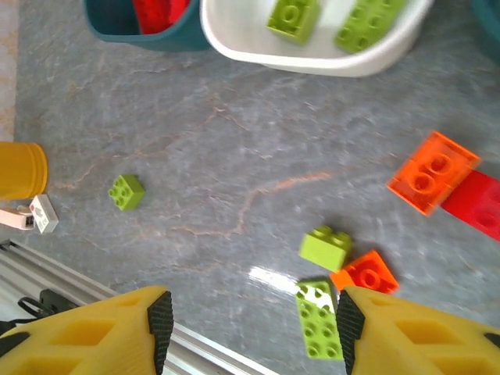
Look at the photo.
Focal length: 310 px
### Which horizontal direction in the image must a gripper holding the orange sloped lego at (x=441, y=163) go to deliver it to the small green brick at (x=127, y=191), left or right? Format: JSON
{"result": "left"}

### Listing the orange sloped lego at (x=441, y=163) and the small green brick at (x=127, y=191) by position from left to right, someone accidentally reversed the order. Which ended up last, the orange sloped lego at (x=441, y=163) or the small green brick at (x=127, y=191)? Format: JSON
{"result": "the small green brick"}

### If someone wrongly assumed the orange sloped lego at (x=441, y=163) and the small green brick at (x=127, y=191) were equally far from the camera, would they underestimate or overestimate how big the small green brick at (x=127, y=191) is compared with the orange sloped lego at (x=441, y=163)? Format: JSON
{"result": "underestimate"}

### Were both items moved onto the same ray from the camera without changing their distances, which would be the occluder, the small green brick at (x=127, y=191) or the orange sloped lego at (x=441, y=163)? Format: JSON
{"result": "the orange sloped lego"}

